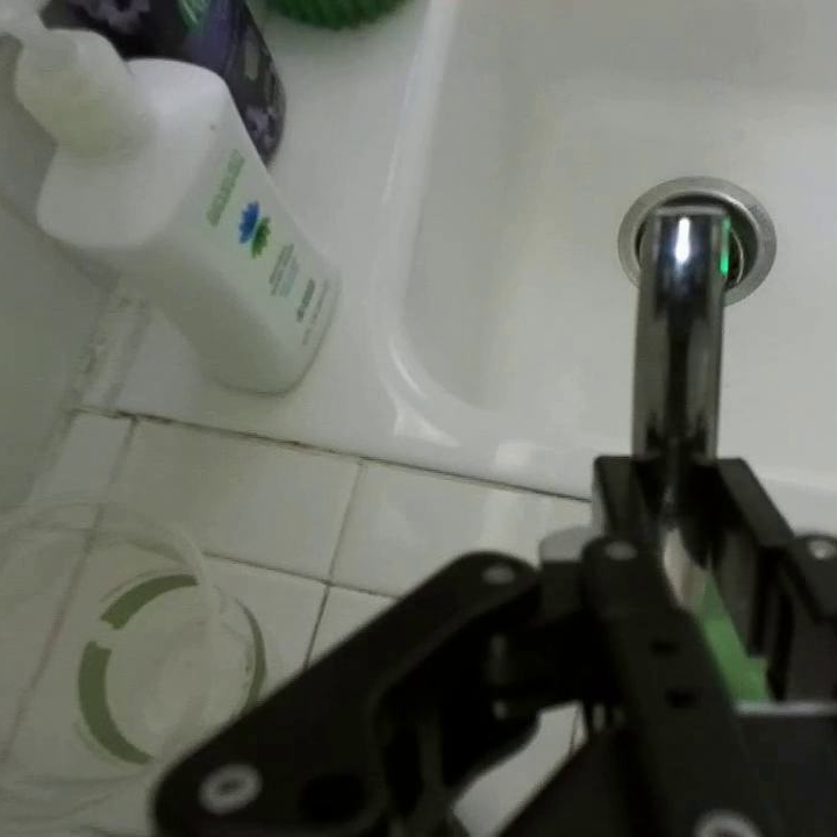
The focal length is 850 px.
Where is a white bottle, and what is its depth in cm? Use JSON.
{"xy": [158, 199], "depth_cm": 26.9}
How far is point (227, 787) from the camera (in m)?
0.083
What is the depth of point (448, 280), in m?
0.487
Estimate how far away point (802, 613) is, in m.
0.114
